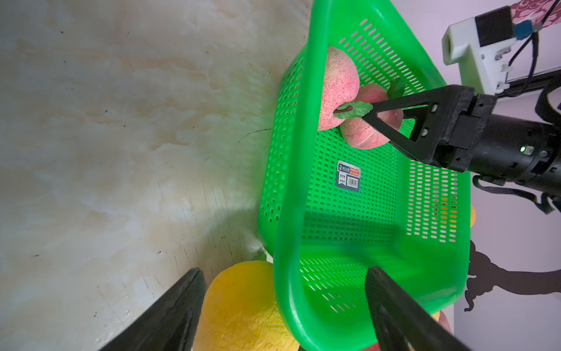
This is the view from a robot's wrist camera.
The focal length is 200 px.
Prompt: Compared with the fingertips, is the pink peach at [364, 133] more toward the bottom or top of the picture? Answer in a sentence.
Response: The pink peach at [364, 133] is closer to the top edge than the fingertips.

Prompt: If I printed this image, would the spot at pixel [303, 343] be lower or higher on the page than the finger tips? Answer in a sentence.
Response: In the image, the spot at pixel [303, 343] appears lower than the finger tips.

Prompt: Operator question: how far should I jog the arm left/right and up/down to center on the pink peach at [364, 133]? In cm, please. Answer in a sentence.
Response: The in-plane displacement between the gripper axis and the pink peach at [364, 133] amounts to 9.8 centimeters to the right and 1.8 centimeters up.

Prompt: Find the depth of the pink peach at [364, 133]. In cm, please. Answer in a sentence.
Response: The camera is separated from the pink peach at [364, 133] by 23.3 centimeters.

